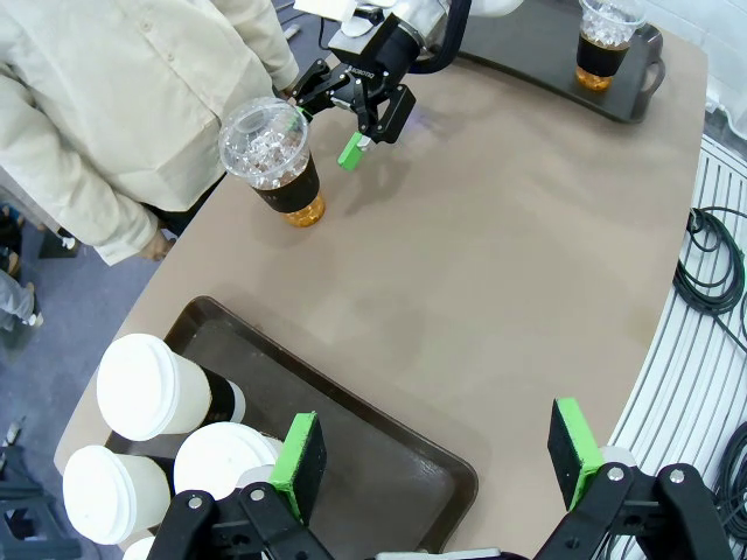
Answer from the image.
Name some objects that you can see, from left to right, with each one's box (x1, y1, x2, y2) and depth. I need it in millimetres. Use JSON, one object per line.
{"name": "white paper cup", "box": [63, 446, 170, 545], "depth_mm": 273}
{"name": "white paper cup", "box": [97, 334, 245, 441], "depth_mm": 294}
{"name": "dark brown tray", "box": [107, 298, 477, 559], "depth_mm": 404}
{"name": "white paper cup", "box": [174, 422, 281, 499], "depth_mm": 266}
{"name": "clear plastic cup", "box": [218, 98, 326, 226], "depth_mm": 385}
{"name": "black tray", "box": [460, 0, 665, 124], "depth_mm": 569}
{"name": "clear plastic cup", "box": [575, 0, 644, 91], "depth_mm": 416}

